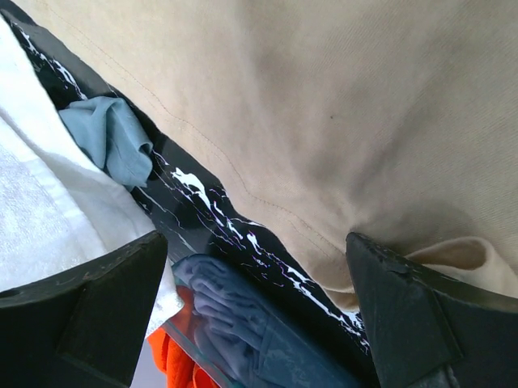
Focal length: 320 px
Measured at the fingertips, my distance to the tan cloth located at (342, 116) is 7 cm.
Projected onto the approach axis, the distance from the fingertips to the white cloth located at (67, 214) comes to 7 cm.
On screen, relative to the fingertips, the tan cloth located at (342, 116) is higher.
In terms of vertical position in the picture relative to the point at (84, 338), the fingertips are further up.
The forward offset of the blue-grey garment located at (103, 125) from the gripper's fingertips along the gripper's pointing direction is 11 cm.
